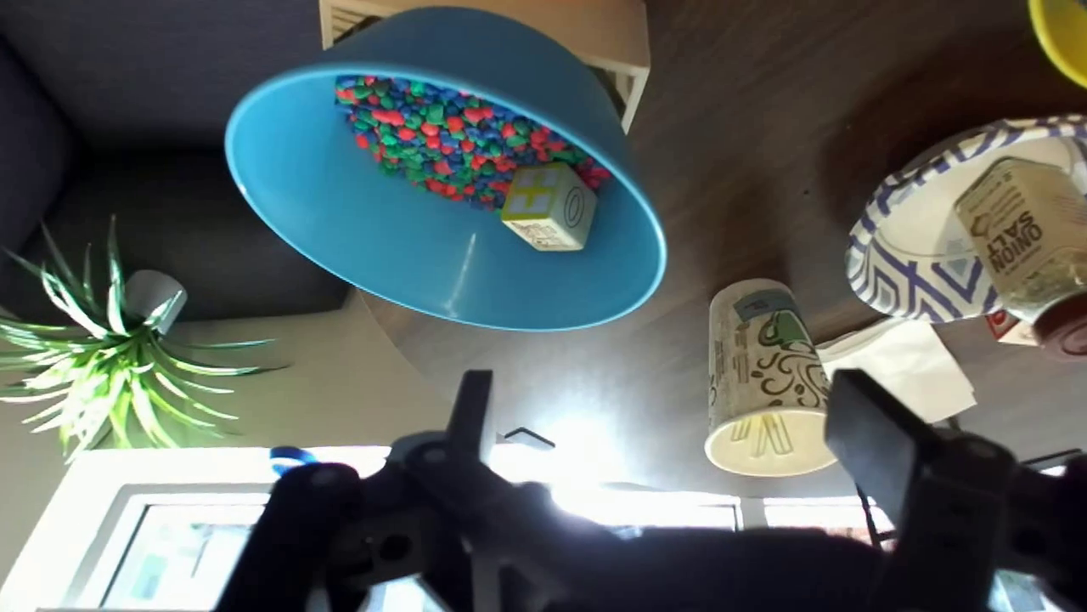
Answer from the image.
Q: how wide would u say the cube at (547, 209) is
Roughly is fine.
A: Around 4 cm across.
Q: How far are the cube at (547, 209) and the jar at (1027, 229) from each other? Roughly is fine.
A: Estimated: 25 cm.
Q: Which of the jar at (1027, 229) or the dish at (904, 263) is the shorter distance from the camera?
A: Closer: the jar
